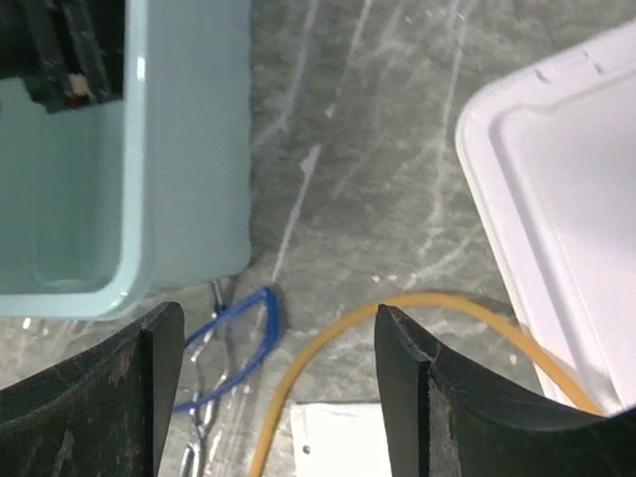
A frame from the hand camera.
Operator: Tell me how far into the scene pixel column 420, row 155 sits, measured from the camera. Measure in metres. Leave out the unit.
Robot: 0.343
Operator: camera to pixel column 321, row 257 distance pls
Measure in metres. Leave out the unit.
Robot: 0.364
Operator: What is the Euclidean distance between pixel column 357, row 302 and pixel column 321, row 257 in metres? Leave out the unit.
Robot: 0.039
